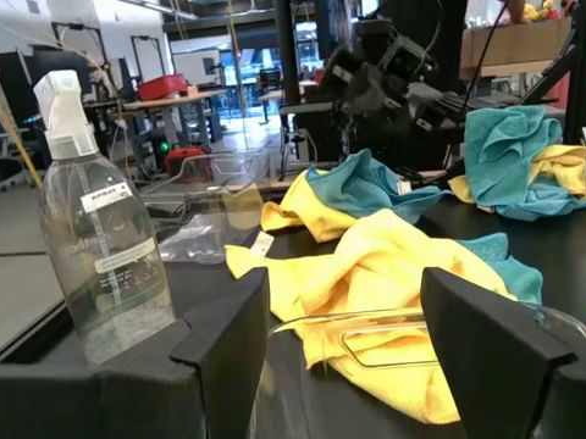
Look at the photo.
Question: What is the distance between the camera and the spot at x=575, y=373?
Answer: Estimated at 54 mm.

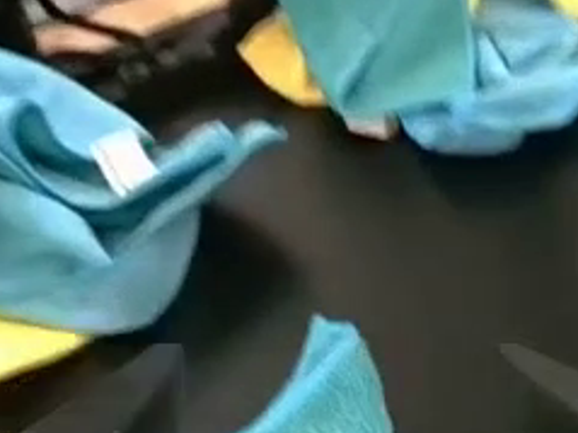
Question: What is the distance between the camera and the spot at x=438, y=250?
Answer: Estimated at 345 mm.

